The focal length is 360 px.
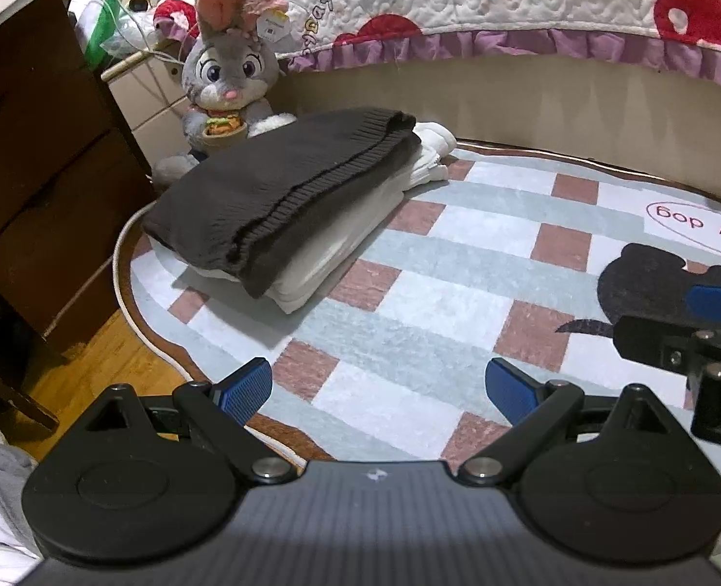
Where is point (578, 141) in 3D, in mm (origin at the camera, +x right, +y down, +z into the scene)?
(353, -246, 481)

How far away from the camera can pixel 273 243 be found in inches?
14.29

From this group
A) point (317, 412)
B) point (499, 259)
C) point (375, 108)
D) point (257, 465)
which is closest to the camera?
point (257, 465)

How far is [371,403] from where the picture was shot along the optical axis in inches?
13.22

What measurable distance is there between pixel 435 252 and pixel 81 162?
0.573 meters

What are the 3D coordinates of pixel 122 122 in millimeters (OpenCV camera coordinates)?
(-554, -382, 639)

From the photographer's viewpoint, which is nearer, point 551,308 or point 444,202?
point 551,308

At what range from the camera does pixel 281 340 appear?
0.416 meters

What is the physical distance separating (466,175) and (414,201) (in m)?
0.099

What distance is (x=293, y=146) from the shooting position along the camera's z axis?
0.476 meters

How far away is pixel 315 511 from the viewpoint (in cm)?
5.3

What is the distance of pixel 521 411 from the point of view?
0.349ft

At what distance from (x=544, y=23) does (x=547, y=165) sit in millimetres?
233

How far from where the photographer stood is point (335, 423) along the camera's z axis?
0.332 metres

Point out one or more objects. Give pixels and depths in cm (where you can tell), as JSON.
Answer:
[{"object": "folded dark brown knit sweater", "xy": [278, 191], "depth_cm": 39.0}, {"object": "checked rug", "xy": [419, 308], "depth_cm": 39.4}, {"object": "brown wooden cabinet", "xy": [45, 171]}, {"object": "quilted bedspread", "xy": [516, 7], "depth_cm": 36.5}, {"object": "grey plush rabbit", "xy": [229, 90], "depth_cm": 60.2}]

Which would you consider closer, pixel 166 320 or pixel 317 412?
pixel 317 412

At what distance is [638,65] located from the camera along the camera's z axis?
0.321 m

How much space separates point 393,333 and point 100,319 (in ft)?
1.757
